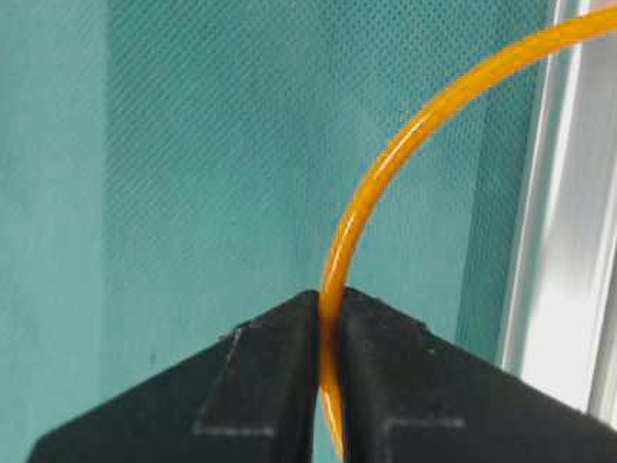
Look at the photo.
What distance is pixel (165, 191) from the camera at? Round it. Answer: 21cm or so.
What distance is pixel (252, 108) from the camera at? Round it. Answer: 20cm or so.
What distance is pixel (287, 234) from the camera at? Round it. Answer: 21cm or so.
What distance is pixel (285, 29) from the camera at? Round it. Answer: 20cm or so.
What distance is pixel (497, 102) from the camera at? Round it. Answer: 20cm or so.
What distance is pixel (494, 99) from the camera at? Round it. Answer: 20cm or so.
Find the distance between pixel (503, 242) and the camera. Round it. Answer: Roughly 22cm.
Distance of pixel (252, 108) relative to pixel (497, 102)? Round it. Answer: I get 5cm.
